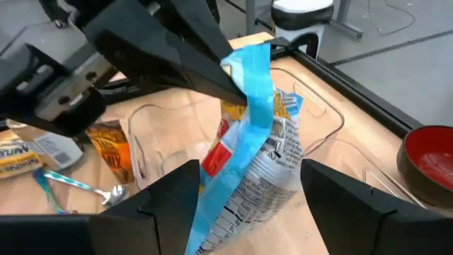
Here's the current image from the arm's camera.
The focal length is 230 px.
1. Which way is the packet @ (263, 166) from the fingertips, left or right, and how far?
Right by 6 mm.
